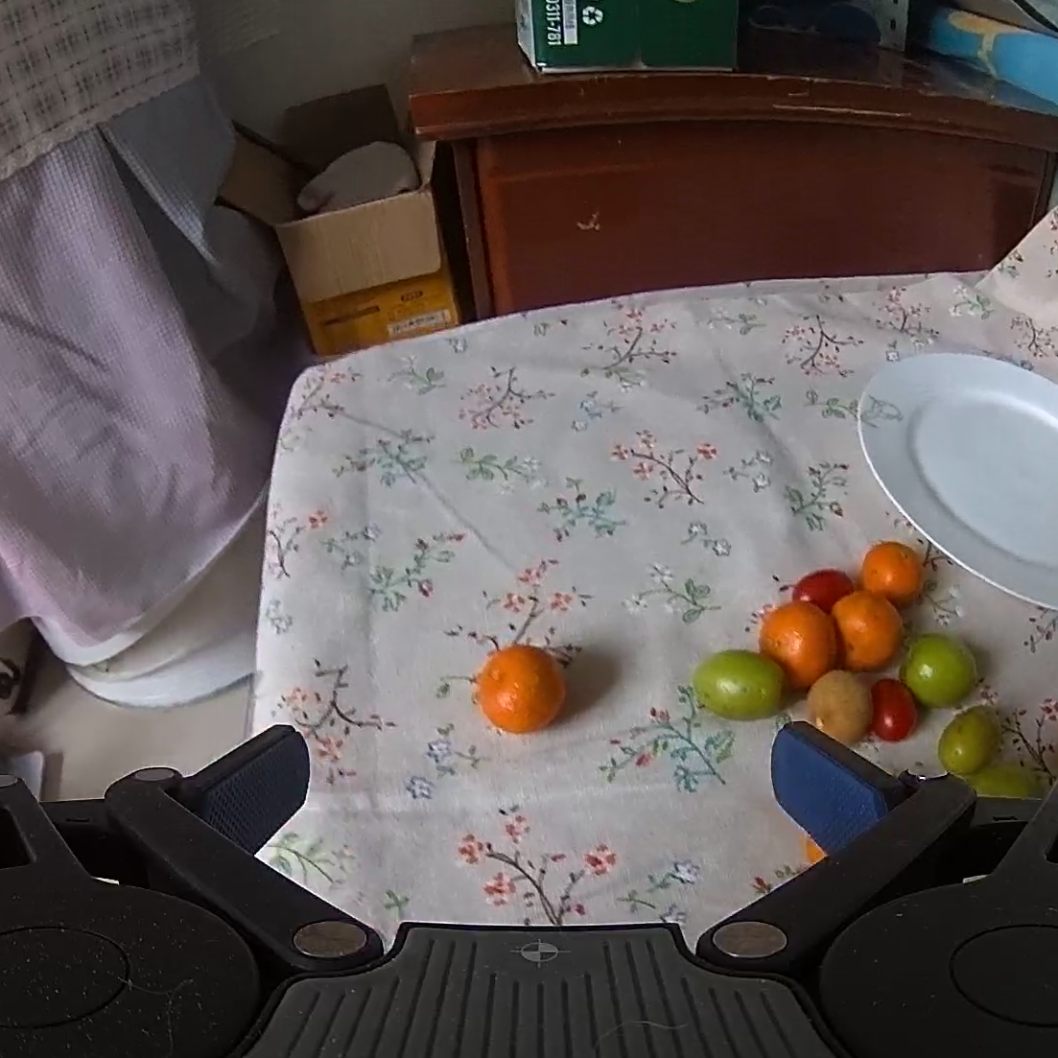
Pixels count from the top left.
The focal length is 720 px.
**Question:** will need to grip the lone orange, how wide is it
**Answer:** 0.034 m

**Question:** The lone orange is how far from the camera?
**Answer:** 0.257 m

